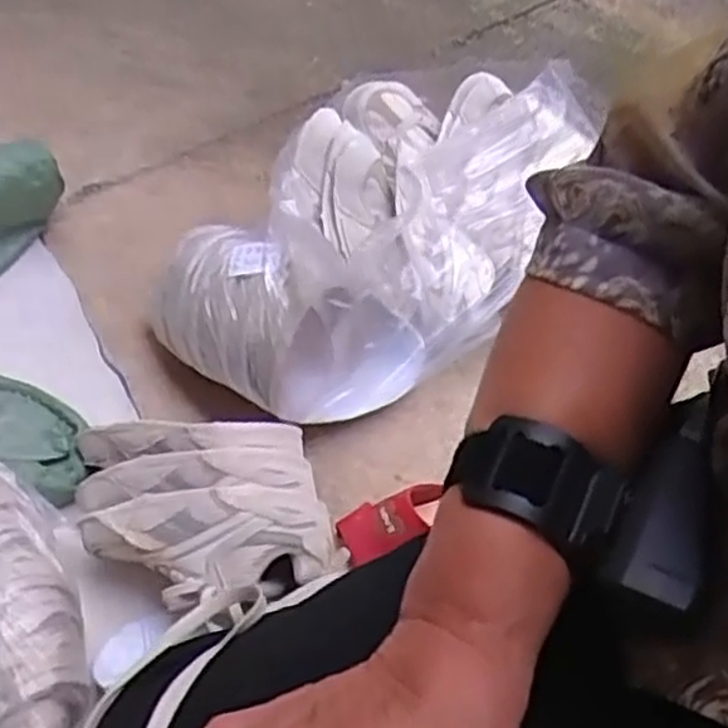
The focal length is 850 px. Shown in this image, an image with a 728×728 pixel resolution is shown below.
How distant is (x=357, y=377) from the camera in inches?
33.85

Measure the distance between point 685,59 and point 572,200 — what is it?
4.229 ft

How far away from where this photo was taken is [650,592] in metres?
0.27

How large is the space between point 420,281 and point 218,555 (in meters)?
0.35

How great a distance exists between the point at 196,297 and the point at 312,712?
0.60 meters

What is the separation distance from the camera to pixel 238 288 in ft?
2.71

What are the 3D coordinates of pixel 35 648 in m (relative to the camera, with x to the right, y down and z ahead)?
(-0.233, 0.202, 0.616)

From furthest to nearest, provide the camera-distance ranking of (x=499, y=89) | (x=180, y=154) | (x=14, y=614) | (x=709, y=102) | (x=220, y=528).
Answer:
(x=180, y=154) > (x=499, y=89) > (x=220, y=528) > (x=14, y=614) > (x=709, y=102)

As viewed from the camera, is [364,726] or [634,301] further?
[634,301]

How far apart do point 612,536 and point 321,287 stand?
527mm

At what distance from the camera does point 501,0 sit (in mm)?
1531

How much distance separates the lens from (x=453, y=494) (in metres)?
0.30

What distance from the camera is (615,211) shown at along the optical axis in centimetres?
30.5

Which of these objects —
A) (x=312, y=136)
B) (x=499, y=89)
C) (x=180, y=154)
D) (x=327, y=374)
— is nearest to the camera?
(x=327, y=374)

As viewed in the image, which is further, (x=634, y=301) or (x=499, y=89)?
(x=499, y=89)

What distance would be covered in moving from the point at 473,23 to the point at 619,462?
4.435 ft

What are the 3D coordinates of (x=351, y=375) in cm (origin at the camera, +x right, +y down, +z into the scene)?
(-1.2, 1.1, 85.3)

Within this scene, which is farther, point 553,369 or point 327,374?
point 327,374

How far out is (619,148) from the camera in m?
0.31

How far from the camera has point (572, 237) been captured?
317 millimetres

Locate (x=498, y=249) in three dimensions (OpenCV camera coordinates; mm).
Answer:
(149, -127, 933)

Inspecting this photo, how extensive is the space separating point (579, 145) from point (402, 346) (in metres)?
0.33

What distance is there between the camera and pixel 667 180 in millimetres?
301
